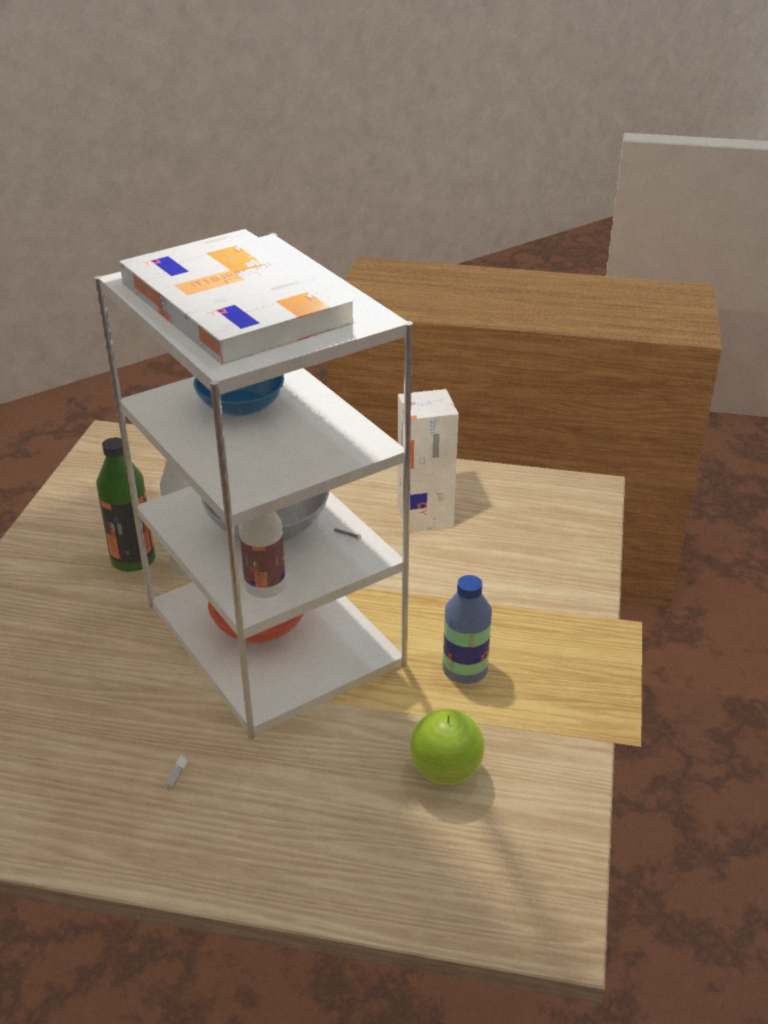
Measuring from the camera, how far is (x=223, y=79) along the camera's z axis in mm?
3567

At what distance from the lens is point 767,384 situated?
3.505 metres

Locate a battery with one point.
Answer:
(176, 772)

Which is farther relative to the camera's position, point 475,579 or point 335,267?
point 335,267

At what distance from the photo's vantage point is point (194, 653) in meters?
1.399

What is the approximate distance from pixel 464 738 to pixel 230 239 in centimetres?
61.0

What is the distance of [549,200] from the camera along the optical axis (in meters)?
4.709

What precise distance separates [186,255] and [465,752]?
618 millimetres

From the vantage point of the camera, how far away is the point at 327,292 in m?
1.121

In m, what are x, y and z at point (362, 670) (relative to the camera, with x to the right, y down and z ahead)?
(-0.027, 0.197, 1.374)

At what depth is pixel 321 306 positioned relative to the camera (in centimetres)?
109.5

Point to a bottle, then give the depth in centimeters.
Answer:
[121,509], 149.2 centimeters

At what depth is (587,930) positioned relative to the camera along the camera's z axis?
1098mm

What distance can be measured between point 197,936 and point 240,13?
108.90 inches

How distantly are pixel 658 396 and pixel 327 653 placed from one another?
4.436 ft

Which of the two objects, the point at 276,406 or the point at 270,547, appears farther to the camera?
the point at 276,406

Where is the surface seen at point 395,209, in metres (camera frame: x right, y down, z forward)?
(0.044, -1.159, 4.239)

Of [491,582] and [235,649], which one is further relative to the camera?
[491,582]

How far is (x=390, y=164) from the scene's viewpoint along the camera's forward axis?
4.123m
